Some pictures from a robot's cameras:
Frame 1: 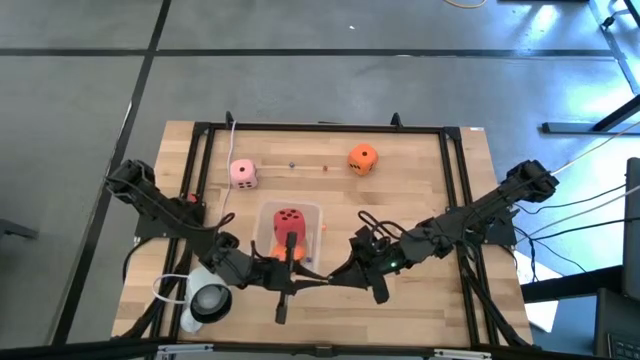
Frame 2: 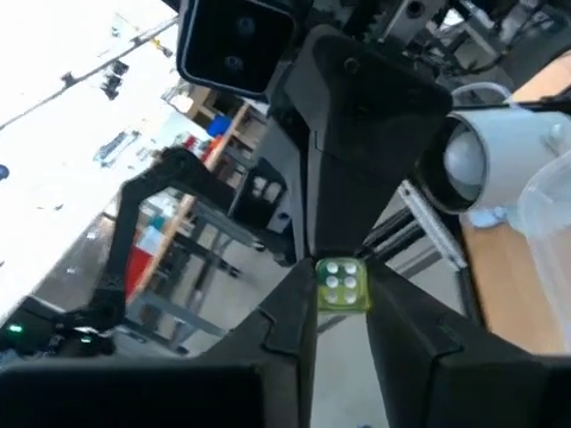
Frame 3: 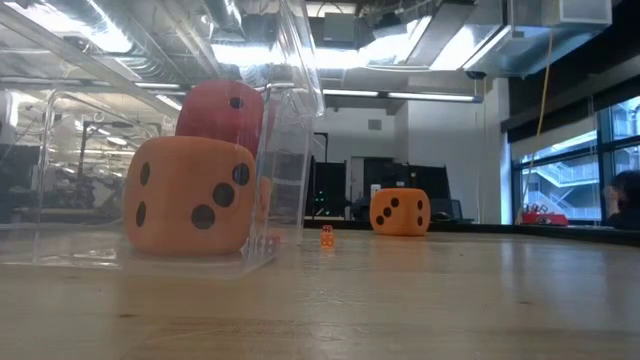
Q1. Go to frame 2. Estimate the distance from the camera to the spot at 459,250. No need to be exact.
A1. ~2 ft

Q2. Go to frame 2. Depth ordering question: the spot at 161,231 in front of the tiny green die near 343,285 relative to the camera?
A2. Nope

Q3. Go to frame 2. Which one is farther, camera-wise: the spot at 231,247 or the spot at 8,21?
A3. The spot at 231,247

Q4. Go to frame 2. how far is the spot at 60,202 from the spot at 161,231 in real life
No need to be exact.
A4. ~4 ft

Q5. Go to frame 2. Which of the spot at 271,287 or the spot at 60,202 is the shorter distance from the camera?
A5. The spot at 271,287

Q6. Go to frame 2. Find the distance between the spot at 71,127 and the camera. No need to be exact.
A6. ~15 ft

